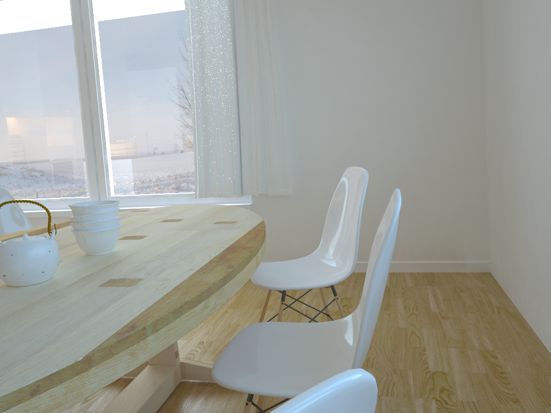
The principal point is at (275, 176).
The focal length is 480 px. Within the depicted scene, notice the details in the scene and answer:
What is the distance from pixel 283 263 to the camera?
7.19ft

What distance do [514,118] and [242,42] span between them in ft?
6.33

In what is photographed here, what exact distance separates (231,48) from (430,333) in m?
2.34

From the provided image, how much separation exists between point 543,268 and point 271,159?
193 centimetres

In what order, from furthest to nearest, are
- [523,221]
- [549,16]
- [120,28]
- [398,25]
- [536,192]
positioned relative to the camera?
[120,28]
[398,25]
[523,221]
[536,192]
[549,16]

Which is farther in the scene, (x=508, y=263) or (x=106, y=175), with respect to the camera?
(x=106, y=175)

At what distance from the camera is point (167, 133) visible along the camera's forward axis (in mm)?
3894

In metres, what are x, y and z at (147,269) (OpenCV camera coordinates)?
(-0.34, 0.25, 1.26)

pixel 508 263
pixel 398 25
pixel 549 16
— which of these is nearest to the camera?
pixel 549 16

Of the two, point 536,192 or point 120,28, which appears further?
point 120,28

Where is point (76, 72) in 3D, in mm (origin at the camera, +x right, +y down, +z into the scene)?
(-1684, -876, 4024)

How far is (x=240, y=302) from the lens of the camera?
3.08 metres

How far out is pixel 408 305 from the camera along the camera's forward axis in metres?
2.83

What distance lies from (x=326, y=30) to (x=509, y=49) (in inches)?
51.1

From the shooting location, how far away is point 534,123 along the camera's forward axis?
87.0 inches

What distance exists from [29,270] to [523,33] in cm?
234

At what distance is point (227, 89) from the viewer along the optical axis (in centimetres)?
355

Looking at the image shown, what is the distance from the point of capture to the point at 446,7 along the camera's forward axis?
3252 mm

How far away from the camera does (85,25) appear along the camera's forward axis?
3.92m

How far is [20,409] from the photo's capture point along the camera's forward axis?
0.67 metres

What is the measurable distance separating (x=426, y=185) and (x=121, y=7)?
278 centimetres

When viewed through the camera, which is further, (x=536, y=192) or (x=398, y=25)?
(x=398, y=25)

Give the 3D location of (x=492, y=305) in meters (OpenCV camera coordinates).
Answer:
(1.25, 0.74, 2.74)
